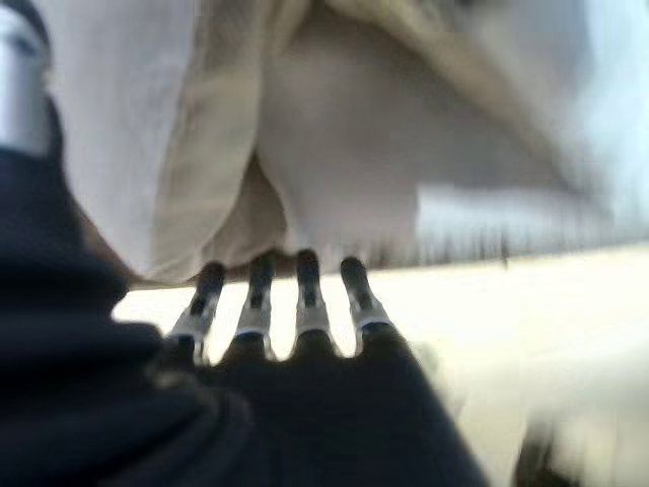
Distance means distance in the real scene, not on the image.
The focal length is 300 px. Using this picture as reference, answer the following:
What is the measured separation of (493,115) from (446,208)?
0.094 meters

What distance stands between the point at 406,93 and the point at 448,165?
0.083 metres

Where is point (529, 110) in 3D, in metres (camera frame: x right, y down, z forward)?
(0.219, -0.126, 0.281)

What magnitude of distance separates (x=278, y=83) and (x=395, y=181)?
137 mm

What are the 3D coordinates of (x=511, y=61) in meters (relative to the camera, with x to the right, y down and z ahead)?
(0.187, -0.158, 0.259)

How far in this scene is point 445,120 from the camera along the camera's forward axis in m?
0.267

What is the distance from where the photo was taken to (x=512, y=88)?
10.60 inches

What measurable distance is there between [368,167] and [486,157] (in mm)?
119

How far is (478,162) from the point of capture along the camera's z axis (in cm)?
29.5

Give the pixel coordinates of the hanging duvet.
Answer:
(335, 151)

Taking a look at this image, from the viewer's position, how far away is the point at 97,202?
0.771 feet

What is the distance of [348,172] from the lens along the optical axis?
28.0 cm

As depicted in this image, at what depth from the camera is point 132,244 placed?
9.50 inches

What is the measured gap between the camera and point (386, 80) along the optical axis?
0.247m

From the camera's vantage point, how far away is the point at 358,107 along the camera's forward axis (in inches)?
10.03
